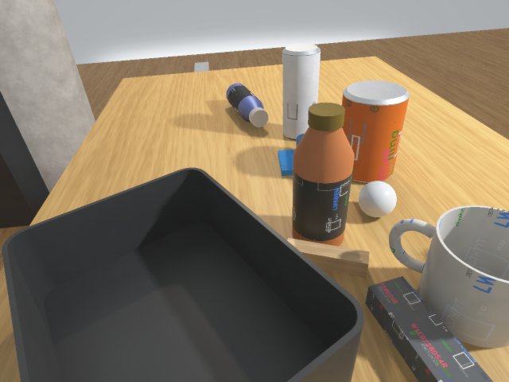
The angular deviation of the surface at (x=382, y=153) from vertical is 0 deg.
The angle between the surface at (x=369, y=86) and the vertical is 90 deg.
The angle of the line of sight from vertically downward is 55 deg.
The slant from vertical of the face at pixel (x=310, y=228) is 0 deg.
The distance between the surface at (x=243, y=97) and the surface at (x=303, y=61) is 15.3 cm.
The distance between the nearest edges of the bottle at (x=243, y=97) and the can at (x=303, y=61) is 2.8 cm.
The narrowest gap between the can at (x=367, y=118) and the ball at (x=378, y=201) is 3.6 cm.
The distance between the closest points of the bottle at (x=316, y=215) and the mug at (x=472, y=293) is 4.5 cm.
